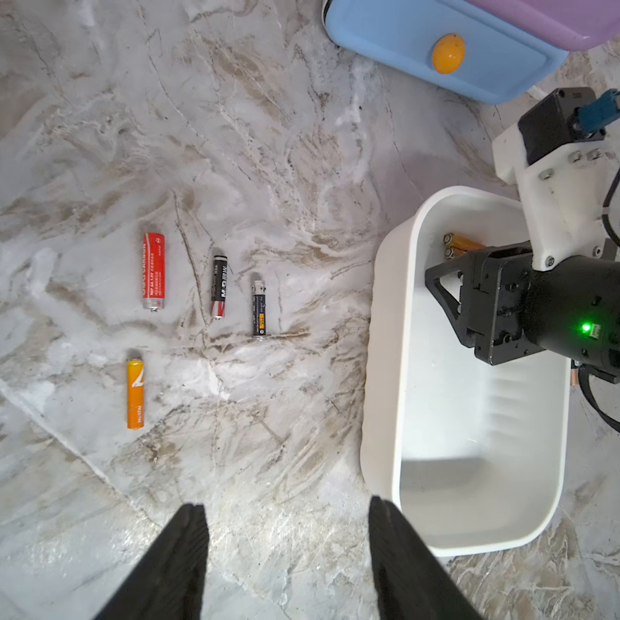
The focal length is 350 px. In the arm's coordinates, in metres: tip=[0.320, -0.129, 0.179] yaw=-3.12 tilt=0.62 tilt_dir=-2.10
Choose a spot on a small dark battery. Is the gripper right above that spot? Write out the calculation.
Small dark battery: at (218, 311)
Spot straight below the gripper: (207, 408)
Offset right in the image ≈ 0.005 m
Offset up in the image ≈ 0.065 m
Image right, in the arm's axes = (cos(yaw), sin(yaw)) = (cos(-3.12), sin(-3.12)) = (-1.000, -0.022)
Image up, in the arm's axes = (-sin(yaw), cos(yaw)) = (0.022, -1.000)
Move = offset right × image right + offset up × image up = 0.005 × (-1.000, -0.022) + 0.065 × (0.022, -1.000) = (-0.004, -0.065) m
Goal = tip + move = (0.320, -0.129) + (-0.004, -0.065) = (0.316, -0.194) m
Length of the move = √((-0.004)² + (-0.065)²) = 0.065 m
Lined up (within 0.02 m)? 0.065 ≥ 0.02, so no
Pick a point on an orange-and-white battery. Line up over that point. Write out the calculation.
Orange-and-white battery: at (135, 367)
Spot straight below the gripper: (207, 408)
Offset right in the image ≈ -0.048 m
Offset up in the image ≈ 0.029 m
Image right, in the arm's axes = (cos(yaw), sin(yaw)) = (cos(-3.12), sin(-3.12)) = (-1.000, -0.022)
Image up, in the arm's axes = (-sin(yaw), cos(yaw)) = (0.022, -1.000)
Move = offset right × image right + offset up × image up = -0.048 × (-1.000, -0.022) + 0.029 × (0.022, -1.000) = (0.049, -0.028) m
Goal = tip + move = (0.320, -0.129) + (0.049, -0.028) = (0.369, -0.157) m
Length of the move = √(0.049² + (-0.028)²) = 0.056 m
Lined up to begin with (within 0.02 m)? 0.056 ≥ 0.02, so no
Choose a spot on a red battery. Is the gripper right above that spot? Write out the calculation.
Red battery: at (152, 237)
Spot straight below the gripper: (207, 408)
Offset right in the image ≈ -0.040 m
Offset up in the image ≈ 0.110 m
Image right, in the arm's axes = (cos(yaw), sin(yaw)) = (cos(-3.12), sin(-3.12)) = (-1.000, -0.022)
Image up, in the arm's axes = (-sin(yaw), cos(yaw)) = (0.022, -1.000)
Move = offset right × image right + offset up × image up = -0.040 × (-1.000, -0.022) + 0.110 × (0.022, -1.000) = (0.042, -0.109) m
Goal = tip + move = (0.320, -0.129) + (0.042, -0.109) = (0.362, -0.238) m
Length of the move = √(0.042² + (-0.109)²) = 0.117 m
Lined up (within 0.02 m)? 0.117 ≥ 0.02, so no
